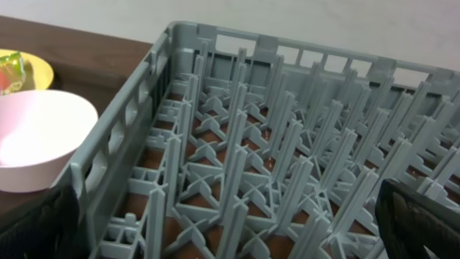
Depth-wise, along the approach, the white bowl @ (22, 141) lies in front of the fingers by 0.200 meters.
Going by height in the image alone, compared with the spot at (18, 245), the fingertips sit higher.
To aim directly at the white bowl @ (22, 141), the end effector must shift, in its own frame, down.
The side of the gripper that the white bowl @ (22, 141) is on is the left.
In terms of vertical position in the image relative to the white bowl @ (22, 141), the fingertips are further down.
